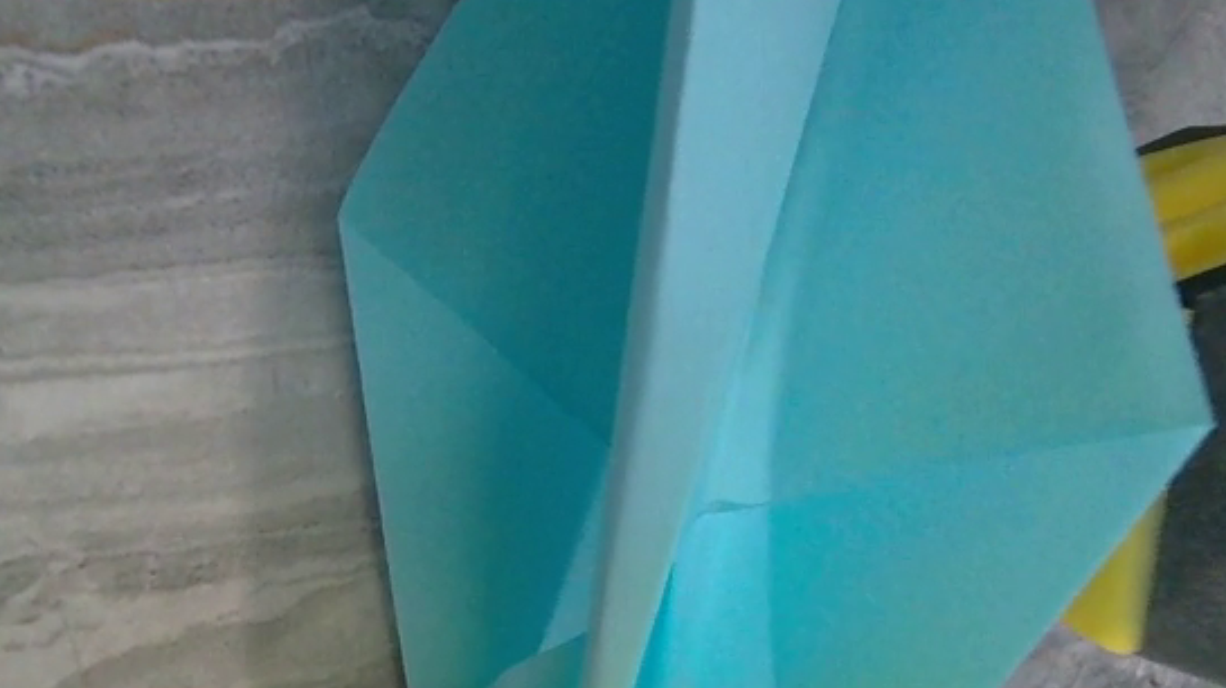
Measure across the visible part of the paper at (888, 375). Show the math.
Real size ≈ 7.1 cm
Opposite edges: (374, 451), (1182, 332)
Apparent size = √((1182 − 374)² + (451 − 332)²) = 817 px
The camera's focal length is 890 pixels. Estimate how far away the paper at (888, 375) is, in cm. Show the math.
Depth = focal length × real size ÷ apparent size = 890 × 7.1 ÷ 817 = 7.7 cm
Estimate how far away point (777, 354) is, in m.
0.081
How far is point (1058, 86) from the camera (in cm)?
7.6
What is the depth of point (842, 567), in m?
0.083
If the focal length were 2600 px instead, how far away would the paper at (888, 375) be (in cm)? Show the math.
Depth = focal length × real size ÷ apparent size = 2600 × 7.1 ÷ 817 = 22.6 cm
